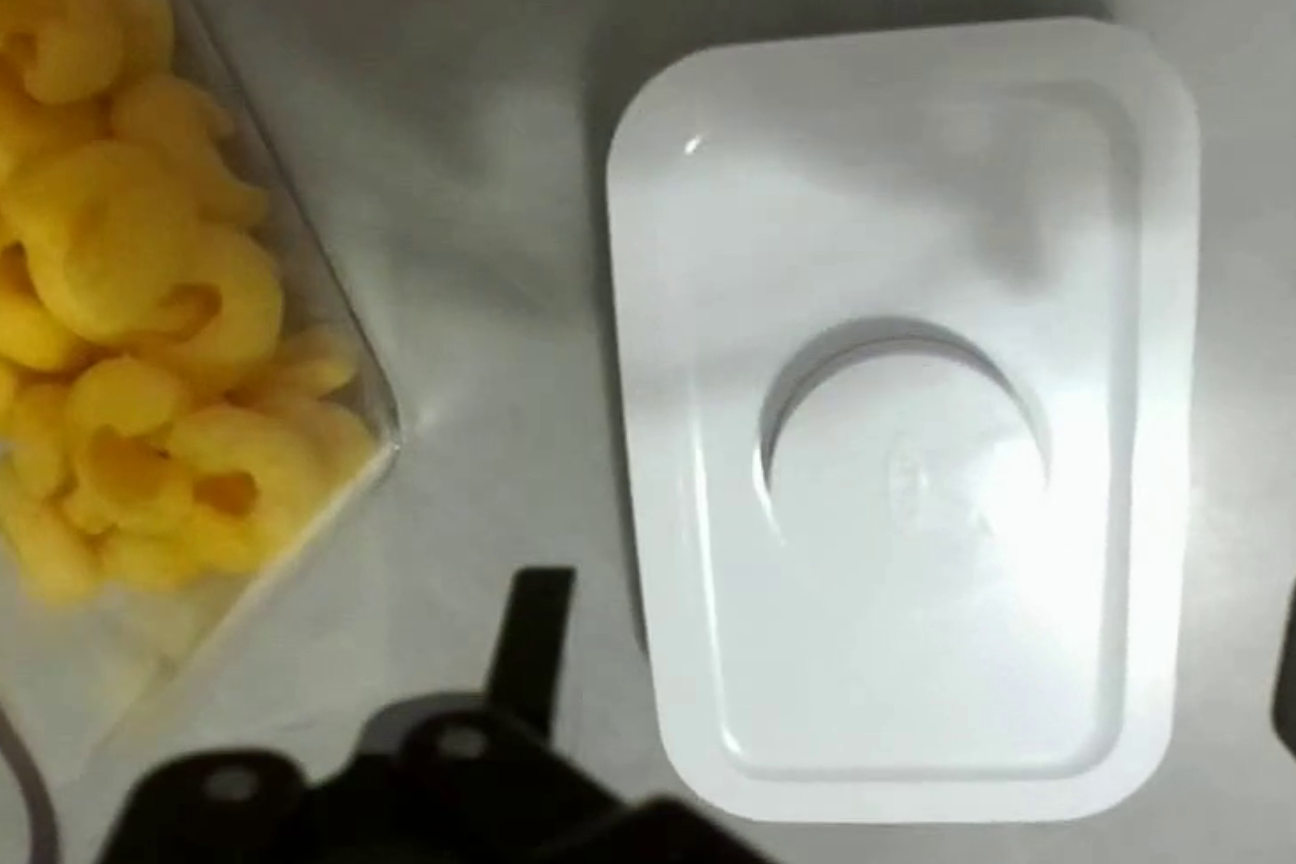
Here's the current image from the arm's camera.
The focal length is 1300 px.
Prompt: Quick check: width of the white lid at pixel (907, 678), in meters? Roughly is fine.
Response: About 0.12 meters.

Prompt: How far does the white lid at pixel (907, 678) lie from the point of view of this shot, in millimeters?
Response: About 301 millimeters.

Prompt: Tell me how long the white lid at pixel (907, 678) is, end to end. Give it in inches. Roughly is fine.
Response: About 7 inches.

